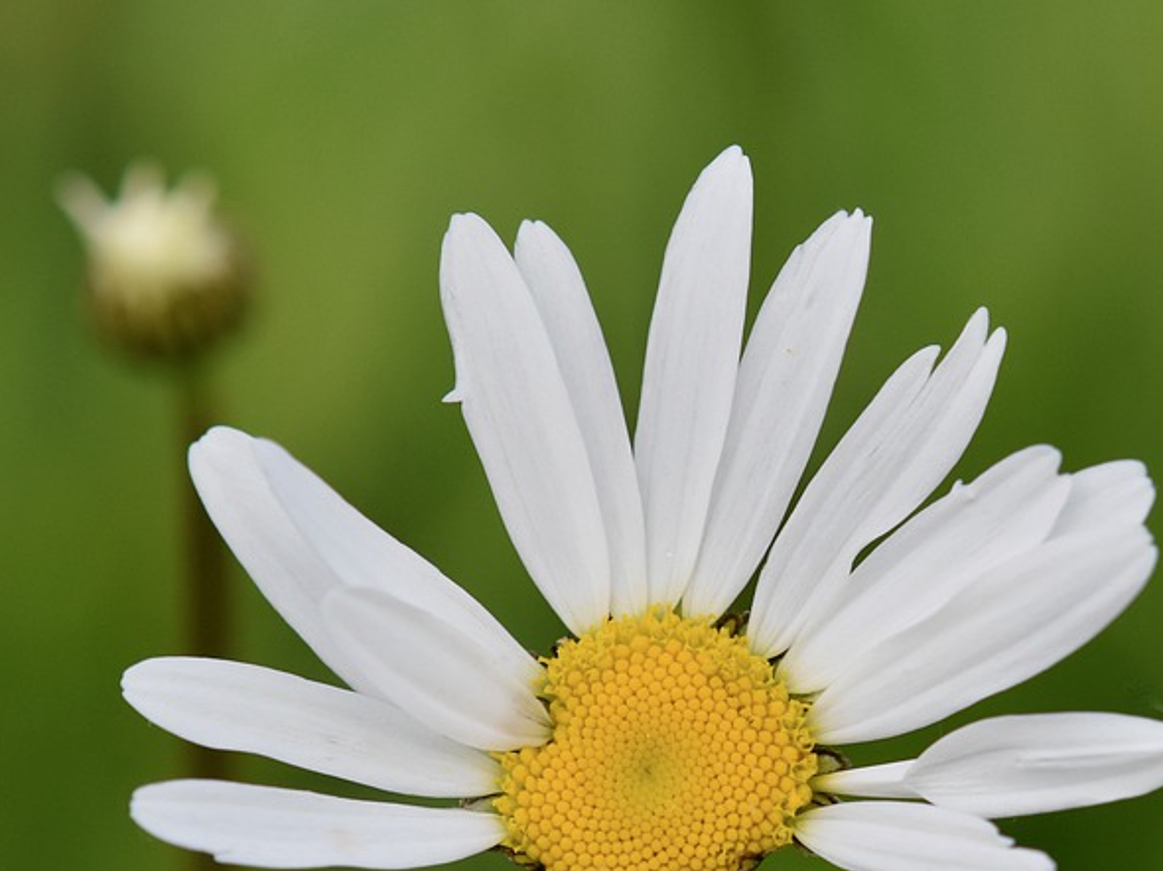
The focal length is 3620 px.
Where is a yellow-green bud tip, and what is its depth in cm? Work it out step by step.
Pixel: (156, 263)
Opposite edges: (83, 178), (207, 347)
Size in pixels = √((207 − 83)² + (347 − 178)²) = 210 px
True size ≈ 1.1 cm
Distance = focal length × true size / size in pixels = 3620 × 1.1 / 210 = 19.0 cm
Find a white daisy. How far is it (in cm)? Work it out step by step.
Pixel: (661, 627)
Opposite edges: (138, 793), (1146, 483)
Size in pixels = √((1146 − 138)² + (793 − 483)²) = 1055 px
True size ≈ 4.7 cm
Distance = focal length × true size / size in pixels = 3620 × 4.7 / 1055 = 16.1 cm
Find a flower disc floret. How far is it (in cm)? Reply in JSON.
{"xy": [657, 765], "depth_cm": 16.2}
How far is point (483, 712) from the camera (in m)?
0.165
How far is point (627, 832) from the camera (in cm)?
16.1
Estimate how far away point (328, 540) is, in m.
0.160
